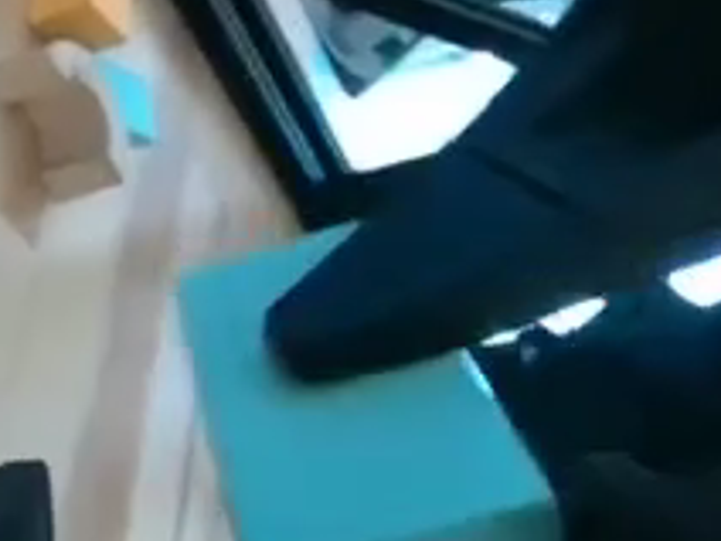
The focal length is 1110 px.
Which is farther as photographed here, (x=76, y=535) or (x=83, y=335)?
(x=83, y=335)

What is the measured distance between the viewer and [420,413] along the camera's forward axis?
11.9 centimetres

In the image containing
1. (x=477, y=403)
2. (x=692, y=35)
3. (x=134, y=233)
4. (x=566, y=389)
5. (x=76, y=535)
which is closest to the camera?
(x=477, y=403)

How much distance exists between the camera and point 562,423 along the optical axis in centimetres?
16.4

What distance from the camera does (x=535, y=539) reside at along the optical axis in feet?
0.352

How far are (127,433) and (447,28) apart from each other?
0.285m

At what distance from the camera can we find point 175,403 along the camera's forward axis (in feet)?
1.566

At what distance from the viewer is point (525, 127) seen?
0.470 feet

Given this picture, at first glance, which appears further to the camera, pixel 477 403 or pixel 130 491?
pixel 130 491

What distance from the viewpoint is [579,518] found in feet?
0.349

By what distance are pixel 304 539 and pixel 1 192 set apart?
0.308 m

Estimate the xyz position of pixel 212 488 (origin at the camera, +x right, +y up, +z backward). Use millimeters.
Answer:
(-68, -99, -493)

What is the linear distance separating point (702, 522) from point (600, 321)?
0.300 feet

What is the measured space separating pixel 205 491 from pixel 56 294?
132 mm

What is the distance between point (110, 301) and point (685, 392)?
31.3cm

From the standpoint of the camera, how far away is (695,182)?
127mm

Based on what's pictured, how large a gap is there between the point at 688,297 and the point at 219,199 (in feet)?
1.345

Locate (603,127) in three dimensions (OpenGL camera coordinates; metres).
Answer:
(0.029, 0.017, -0.141)

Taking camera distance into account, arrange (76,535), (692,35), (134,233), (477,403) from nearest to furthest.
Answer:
(477,403) < (692,35) < (76,535) < (134,233)

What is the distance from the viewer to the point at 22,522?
0.288 ft

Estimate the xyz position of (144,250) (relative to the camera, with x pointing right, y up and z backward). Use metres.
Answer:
(-0.096, 0.009, -0.481)

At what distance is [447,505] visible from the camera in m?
0.106
